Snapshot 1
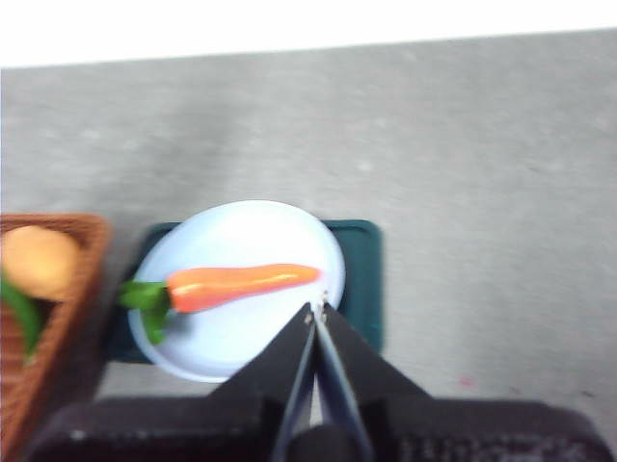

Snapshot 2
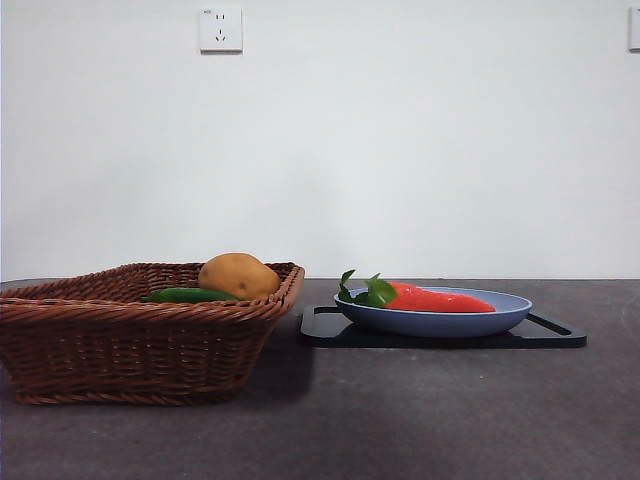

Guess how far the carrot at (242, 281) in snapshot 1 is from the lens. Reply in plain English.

Its depth is about 39.0 cm.

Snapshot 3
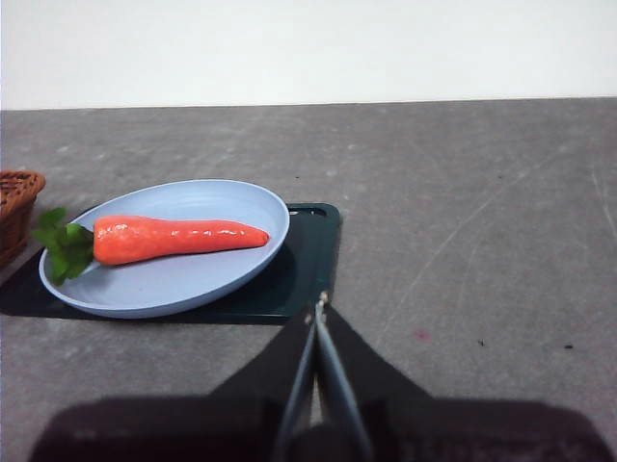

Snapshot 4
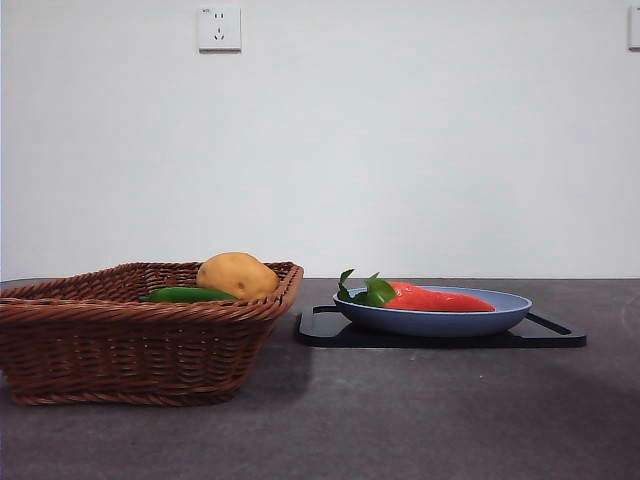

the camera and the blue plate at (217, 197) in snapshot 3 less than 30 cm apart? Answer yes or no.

no

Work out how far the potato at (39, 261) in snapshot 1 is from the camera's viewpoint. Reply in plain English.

39.5 cm or so.

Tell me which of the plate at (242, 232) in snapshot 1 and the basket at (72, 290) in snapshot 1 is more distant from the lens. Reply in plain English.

Probably the plate.

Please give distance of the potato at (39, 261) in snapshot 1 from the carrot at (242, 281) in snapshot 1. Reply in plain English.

Somewhere around 18.5 cm.

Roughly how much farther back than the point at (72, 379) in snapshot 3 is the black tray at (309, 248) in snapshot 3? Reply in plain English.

Something like 9.6 cm.

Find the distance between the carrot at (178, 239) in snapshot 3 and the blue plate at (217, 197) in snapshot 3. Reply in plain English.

approx 8.6 cm

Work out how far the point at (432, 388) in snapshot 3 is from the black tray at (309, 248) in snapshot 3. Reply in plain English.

About 15.7 cm apart.

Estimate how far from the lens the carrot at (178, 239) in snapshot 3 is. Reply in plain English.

Looks like 34.9 cm.

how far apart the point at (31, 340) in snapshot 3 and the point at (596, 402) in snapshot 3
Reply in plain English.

Around 35.7 cm.

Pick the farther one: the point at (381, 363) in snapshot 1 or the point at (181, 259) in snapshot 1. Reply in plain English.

Probably the point at (181, 259) in snapshot 1.

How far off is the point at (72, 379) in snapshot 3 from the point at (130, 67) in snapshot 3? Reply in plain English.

Looks like 60.6 cm.

